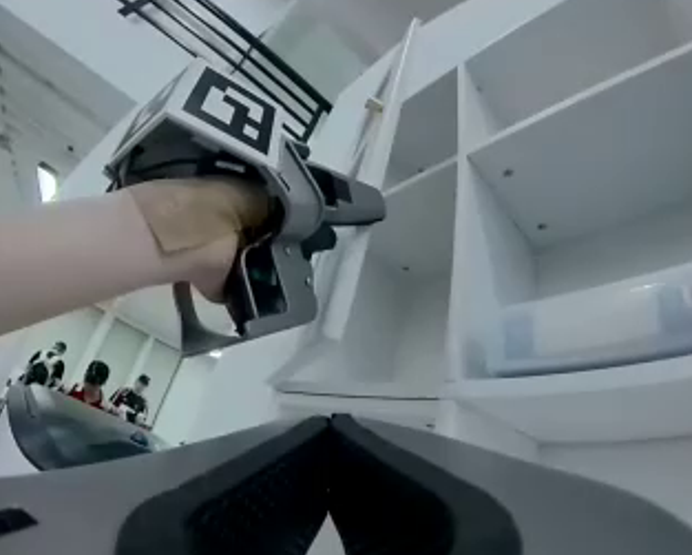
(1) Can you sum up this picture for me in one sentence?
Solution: A person's hand holds a grey gripper device with a black-and-white marker on it, in front of white shelving.
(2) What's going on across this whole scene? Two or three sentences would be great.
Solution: The view looks up at an open white shelving unit, with a clear plastic container sitting in one compartment on the right. An arm reaches in from the left, holding a grey handheld device with a square black-and-white marker on top. Some dark-haired figures are visible in the background at the lower left, and a black railing crosses the top.
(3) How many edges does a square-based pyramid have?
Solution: A square-based pyramid has eight edges.
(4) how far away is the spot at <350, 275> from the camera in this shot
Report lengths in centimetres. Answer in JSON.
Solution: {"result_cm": 22.8}
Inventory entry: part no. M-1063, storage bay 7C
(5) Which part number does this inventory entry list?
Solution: The part number listed is M-1063.
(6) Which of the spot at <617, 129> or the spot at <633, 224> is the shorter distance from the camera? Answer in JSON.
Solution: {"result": "spot at <617, 129>"}
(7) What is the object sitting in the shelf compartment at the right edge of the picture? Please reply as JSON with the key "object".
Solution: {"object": "clear plastic container"}
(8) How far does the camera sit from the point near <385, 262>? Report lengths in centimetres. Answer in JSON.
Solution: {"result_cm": 68.7}
